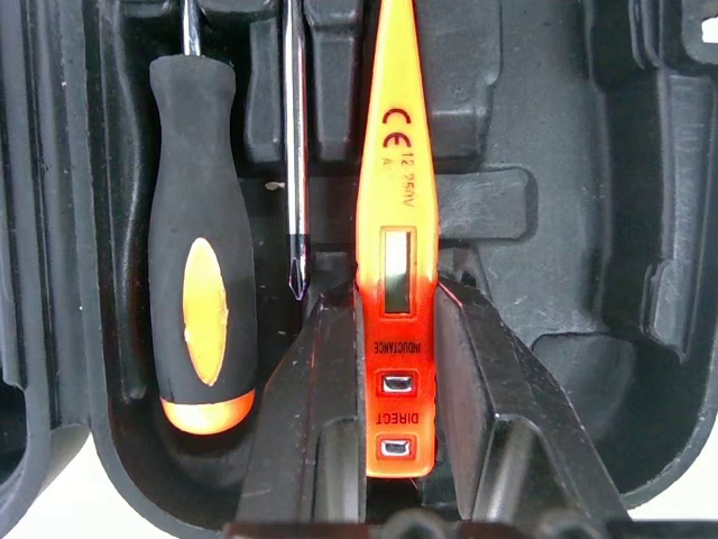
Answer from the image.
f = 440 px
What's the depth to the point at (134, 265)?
Seen from the camera, the point at (134, 265) lies at a depth of 9.6 cm.
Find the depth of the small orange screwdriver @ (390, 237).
Along the camera's viewing axis, the small orange screwdriver @ (390, 237) is 9.1 cm out.
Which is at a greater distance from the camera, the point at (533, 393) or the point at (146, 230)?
In terms of distance to the camera, between the point at (533, 393) and the point at (146, 230) the larger belongs to the point at (146, 230).
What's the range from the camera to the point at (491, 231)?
The point at (491, 231) is at a depth of 11.5 cm.
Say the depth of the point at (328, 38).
The camera is separated from the point at (328, 38) by 9.6 cm.
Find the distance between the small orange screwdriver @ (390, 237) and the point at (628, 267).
The distance from the small orange screwdriver @ (390, 237) to the point at (628, 267) is 6.3 cm.
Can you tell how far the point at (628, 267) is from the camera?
The depth of the point at (628, 267) is 10.9 cm.
